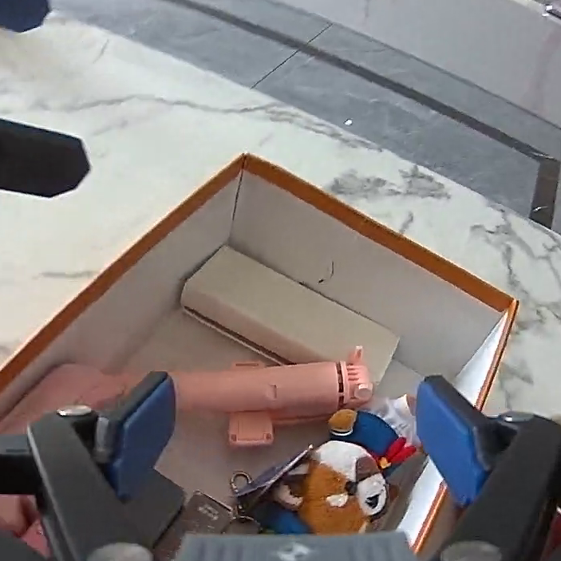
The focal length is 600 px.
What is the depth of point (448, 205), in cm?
55.0
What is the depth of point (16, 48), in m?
0.585
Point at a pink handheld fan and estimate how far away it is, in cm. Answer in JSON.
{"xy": [285, 385], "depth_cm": 36.4}
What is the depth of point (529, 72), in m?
1.558
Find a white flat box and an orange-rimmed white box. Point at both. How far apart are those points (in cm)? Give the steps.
White flat box: at (285, 310), depth ≈ 41.2 cm
Orange-rimmed white box: at (373, 226), depth ≈ 36.8 cm
Offset in the image plane ≈ 7.9 cm
Depth offset = 41.2 − 36.8 = 4.4 cm
Straight-line distance = √(offset in the image plane² + depth offset²) = √(7.9² + 4.4²) = 9.0 cm
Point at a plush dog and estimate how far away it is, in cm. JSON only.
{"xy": [341, 493], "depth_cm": 32.2}
